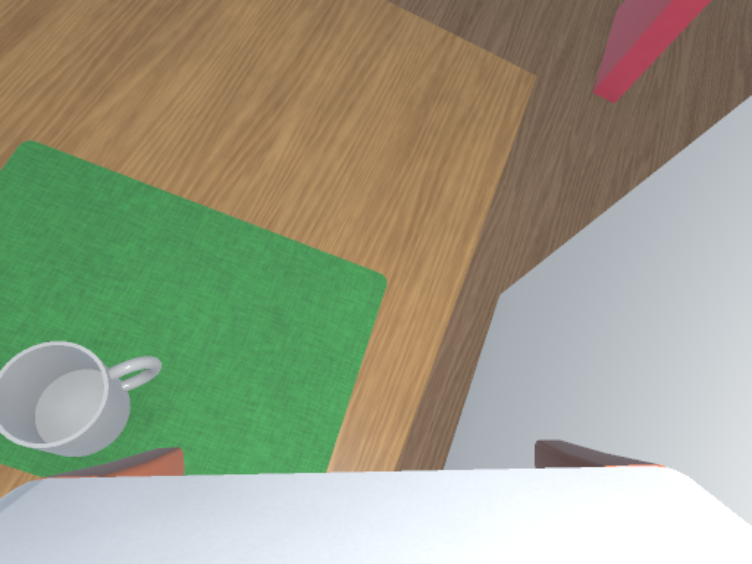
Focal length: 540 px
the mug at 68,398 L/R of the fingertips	left
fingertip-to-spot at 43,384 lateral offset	left 279 mm
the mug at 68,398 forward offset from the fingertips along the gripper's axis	319 mm
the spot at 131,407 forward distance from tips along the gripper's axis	330 mm
